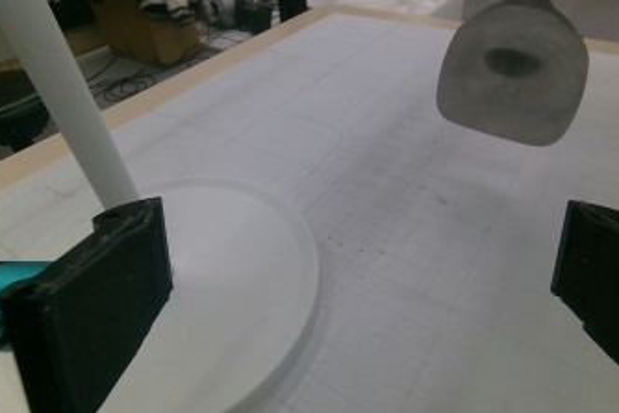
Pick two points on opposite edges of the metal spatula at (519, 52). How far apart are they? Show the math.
True size ≈ 8.1 cm
Edges: (456, 33), (587, 73)
Apparent size = √((587 − 456)² + (73 − 33)²) = 137 px
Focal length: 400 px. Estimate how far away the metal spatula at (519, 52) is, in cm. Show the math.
Depth = focal length × true size ÷ apparent size = 400 × 8.1 ÷ 137 = 23.6 cm
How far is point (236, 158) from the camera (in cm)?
37.5
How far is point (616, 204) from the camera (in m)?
0.304
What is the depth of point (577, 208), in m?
0.086
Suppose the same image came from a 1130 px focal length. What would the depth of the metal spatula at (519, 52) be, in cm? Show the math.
Depth = focal length × true size ÷ apparent size = 1130 × 8.1 ÷ 137 = 66.8 cm
